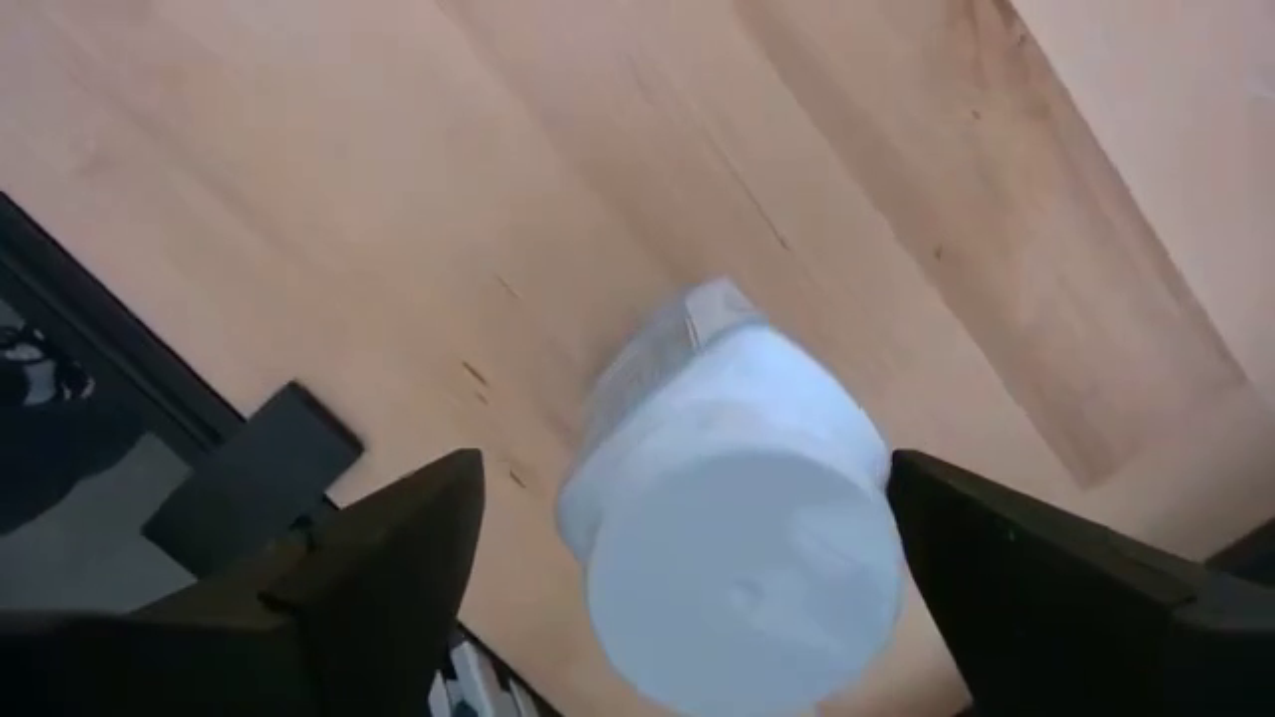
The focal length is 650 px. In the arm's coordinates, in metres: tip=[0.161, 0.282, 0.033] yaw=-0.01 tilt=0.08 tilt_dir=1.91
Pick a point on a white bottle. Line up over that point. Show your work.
White bottle: at (728, 520)
Spot straight below the gripper: (695, 472)
Error right in the picture ≈ 0.002 m
Error up in the picture ≈ 0.008 m (as if seen from straight overhead; perspective puts the point's pixel below the landing spot)
Picture right, in the arm's axes = (cos(yaw), sin(yaw)) = (cos(-0.01), sin(-0.01)) = (1.000, -0.010)
Picture up, in the arm's axes = (-sin(yaw), cos(yaw)) = (0.010, 1.000)
Move = error right · picture right + error up · picture up = 0.002 · (1.000, -0.010) + 0.008 · (0.010, 1.000) = (0.002, 0.008) m
Goal = tip + move = (0.161, 0.282) + (0.002, 0.008) = (0.163, 0.290) m
Distance to move = √(0.002² + 0.008²) = 0.008 m
Lined up already (within 0.02 m)? 0.008 < 0.02, so yes
